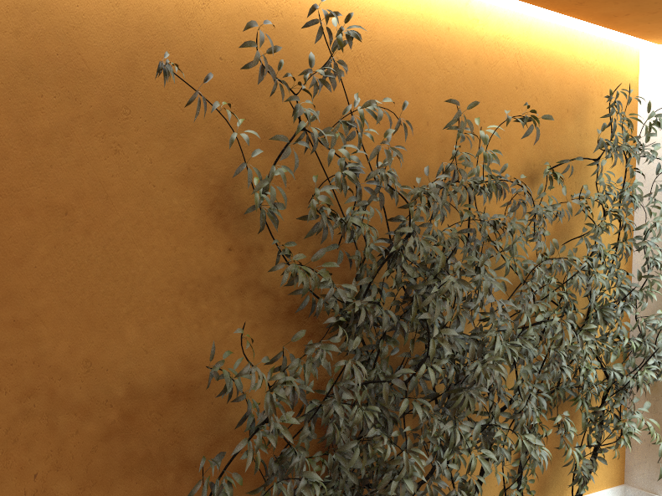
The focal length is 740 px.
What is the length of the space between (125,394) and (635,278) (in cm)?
308

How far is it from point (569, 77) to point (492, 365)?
1878 mm

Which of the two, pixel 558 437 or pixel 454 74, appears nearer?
pixel 454 74

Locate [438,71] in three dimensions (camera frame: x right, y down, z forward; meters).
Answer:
(0.50, -0.83, 3.45)

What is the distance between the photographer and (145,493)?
2.72 metres

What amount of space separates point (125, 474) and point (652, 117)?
3.09 meters

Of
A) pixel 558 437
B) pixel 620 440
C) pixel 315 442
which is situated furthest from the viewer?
pixel 558 437

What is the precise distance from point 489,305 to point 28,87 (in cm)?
233

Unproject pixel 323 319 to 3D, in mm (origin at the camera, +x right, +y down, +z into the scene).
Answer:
(-31, 302, 3133)

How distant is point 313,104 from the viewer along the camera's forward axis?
2.85 m

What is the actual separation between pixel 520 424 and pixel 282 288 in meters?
1.23

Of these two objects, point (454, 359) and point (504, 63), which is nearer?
point (454, 359)

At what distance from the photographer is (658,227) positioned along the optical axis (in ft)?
12.5

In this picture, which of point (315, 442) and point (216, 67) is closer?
point (216, 67)

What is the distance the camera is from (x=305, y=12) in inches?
119

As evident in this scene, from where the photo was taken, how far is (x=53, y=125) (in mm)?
2484

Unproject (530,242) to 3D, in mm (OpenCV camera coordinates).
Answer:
(1042, -26, 3858)

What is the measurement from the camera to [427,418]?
2.87 m

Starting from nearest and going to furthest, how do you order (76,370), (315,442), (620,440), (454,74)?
(76,370) < (315,442) < (454,74) < (620,440)

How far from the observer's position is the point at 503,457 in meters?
3.18

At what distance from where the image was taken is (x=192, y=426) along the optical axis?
282 centimetres

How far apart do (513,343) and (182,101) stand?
164 centimetres

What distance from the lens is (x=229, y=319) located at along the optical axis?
9.46ft
